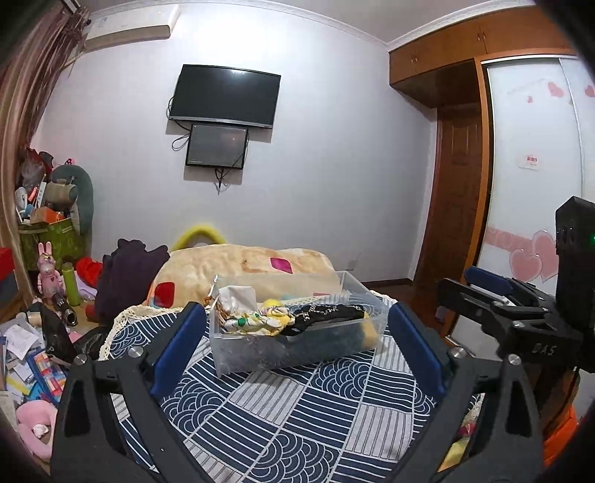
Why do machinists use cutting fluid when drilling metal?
It cools and lubricates the drill bit, so it cuts more cleanly and lasts longer.

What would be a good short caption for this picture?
Robot grippers in a cluttered bedroom

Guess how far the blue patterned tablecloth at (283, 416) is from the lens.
0.20 m

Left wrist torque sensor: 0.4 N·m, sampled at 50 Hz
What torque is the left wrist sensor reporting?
0.4 N·m

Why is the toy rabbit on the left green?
It isn't green; it's pink.

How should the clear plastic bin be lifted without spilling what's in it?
Grip it on two opposite sides and keep it level as you raise it.

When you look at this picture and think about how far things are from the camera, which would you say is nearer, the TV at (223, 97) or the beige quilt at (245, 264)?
the beige quilt

